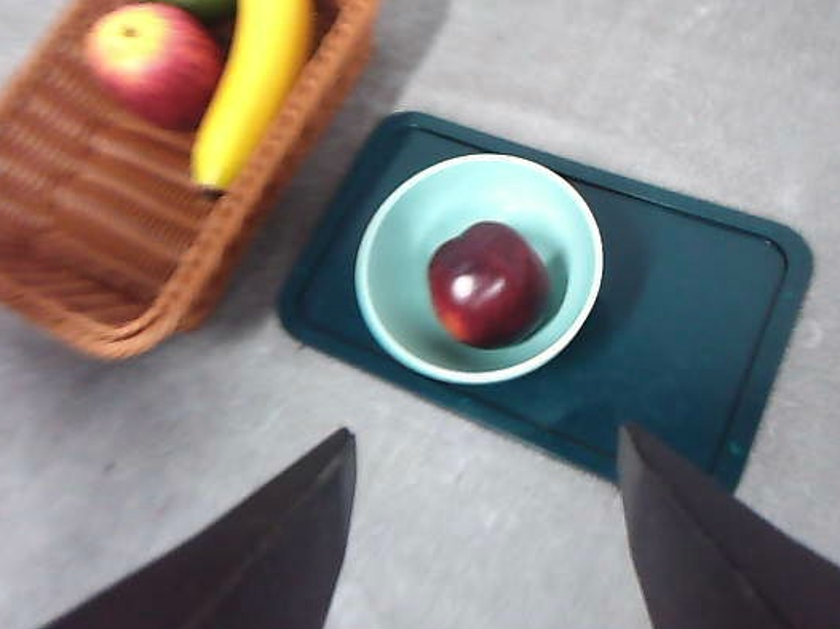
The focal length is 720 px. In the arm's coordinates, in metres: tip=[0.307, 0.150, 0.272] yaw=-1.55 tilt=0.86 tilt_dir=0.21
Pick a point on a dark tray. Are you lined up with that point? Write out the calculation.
Dark tray: at (713, 312)
Going straight down, the gripper lands at: (596, 576)
Error right in the picture ≈ 0.070 m
Error up in the picture ≈ 0.127 m
Picture right, in the arm's axes = (cos(yaw), sin(yaw)) = (cos(-1.55), sin(-1.55)) = (0.021, -1.000)
Picture up, in the arm's axes = (-sin(yaw), cos(yaw)) = (1.000, 0.021)
Move = error right × picture right + error up × picture up = 0.070 × (0.021, -1.000) + 0.127 × (1.000, 0.021) = (0.128, -0.067) m
Target = tip + move = (0.307, 0.150) + (0.128, -0.067) = (0.435, 0.083) m
Distance to move = √(0.128² + (-0.067)²) = 0.144 m
Lined up (within 0.02 m)? 0.144 ≥ 0.02, so no
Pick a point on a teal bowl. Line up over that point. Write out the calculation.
Teal bowl: at (400, 256)
Going straight down, the gripper lands at: (596, 576)
Error right in the picture ≈ -0.089 m
Error up in the picture ≈ 0.154 m
Picture right, in the arm's axes = (cos(yaw), sin(yaw)) = (cos(-1.55), sin(-1.55)) = (0.021, -1.000)
Picture up, in the arm's axes = (-sin(yaw), cos(yaw)) = (1.000, 0.021)
Move = error right × picture right + error up × picture up = -0.089 × (0.021, -1.000) + 0.154 × (1.000, 0.021) = (0.152, 0.092) m
Target = tip + move = (0.307, 0.150) + (0.152, 0.092) = (0.459, 0.242) m
Distance to move = √(0.152² + 0.092²) = 0.178 m
Lined up before moving (within 0.02 m)? 0.178 ≥ 0.02, so no
